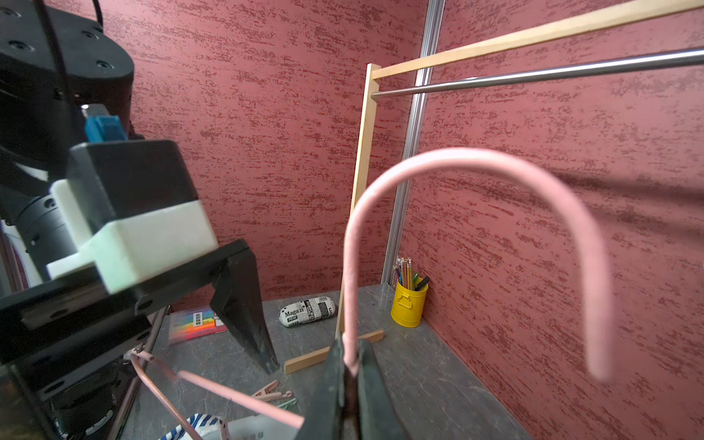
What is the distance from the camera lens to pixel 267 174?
704 millimetres

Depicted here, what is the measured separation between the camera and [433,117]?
76.3cm

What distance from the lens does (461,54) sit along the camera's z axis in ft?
0.931

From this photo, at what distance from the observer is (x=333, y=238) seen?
0.846 meters

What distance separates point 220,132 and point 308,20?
0.352 m

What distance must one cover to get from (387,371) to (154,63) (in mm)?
842

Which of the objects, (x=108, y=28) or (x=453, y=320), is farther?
(x=453, y=320)

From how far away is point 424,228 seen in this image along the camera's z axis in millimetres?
800

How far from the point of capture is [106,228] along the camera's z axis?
75 millimetres

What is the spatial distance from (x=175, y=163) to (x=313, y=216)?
2.303 feet

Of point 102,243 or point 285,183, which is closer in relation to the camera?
point 102,243

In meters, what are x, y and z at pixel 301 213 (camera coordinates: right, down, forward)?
(-0.146, -0.005, 0.777)

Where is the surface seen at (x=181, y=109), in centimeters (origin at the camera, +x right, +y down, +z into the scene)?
(-39.6, -23.5, 58.8)

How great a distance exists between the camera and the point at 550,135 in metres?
0.466

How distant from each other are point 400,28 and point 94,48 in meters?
0.786

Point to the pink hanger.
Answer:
(457,156)

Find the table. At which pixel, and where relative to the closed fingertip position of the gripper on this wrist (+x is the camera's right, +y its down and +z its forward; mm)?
[418, 381], offset (165, 307, 475)

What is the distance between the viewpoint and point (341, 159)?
0.776 meters

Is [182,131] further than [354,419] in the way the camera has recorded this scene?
Yes
